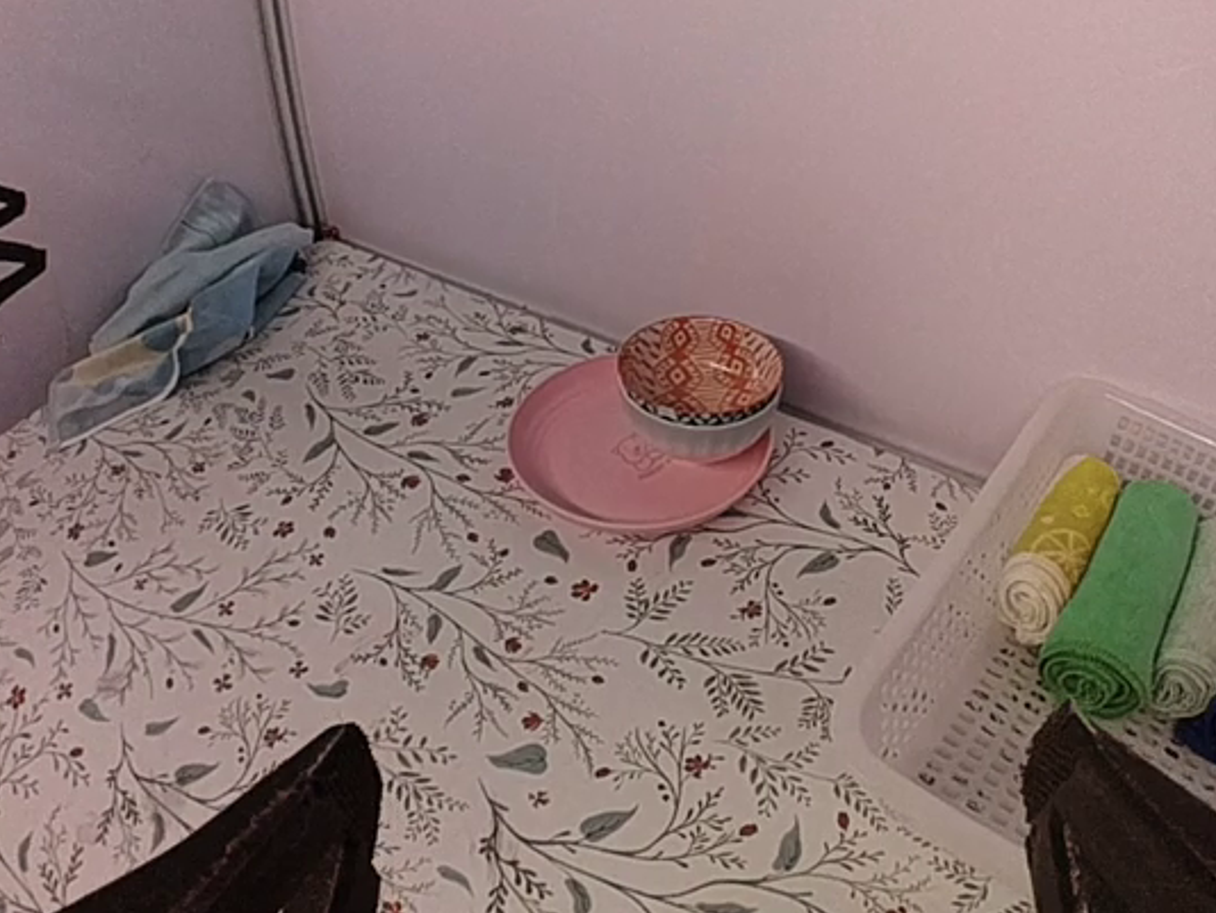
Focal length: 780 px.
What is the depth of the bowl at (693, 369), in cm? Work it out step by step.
Real span ≈ 11.7 cm
Edges: (618, 372), (782, 372)
Apparent span = 782 - 618 = 164 px
Depth = focal length * real span / apparent span = 780 * 11.7 / 164 = 55.6 cm
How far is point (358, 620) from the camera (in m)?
0.453
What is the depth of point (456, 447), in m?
0.591
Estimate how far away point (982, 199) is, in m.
0.473
